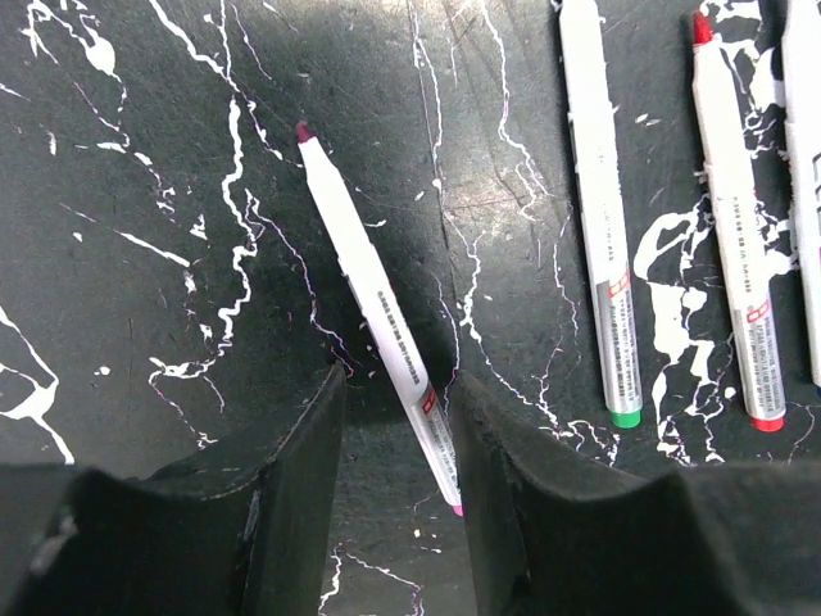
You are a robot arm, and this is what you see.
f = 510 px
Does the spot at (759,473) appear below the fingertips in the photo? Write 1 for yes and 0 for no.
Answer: 1
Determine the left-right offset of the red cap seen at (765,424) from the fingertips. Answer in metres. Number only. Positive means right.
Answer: +0.124
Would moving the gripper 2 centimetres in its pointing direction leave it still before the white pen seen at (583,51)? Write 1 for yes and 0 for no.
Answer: 1
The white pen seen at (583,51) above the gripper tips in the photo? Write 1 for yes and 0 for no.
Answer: 1
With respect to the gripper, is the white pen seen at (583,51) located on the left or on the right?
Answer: right
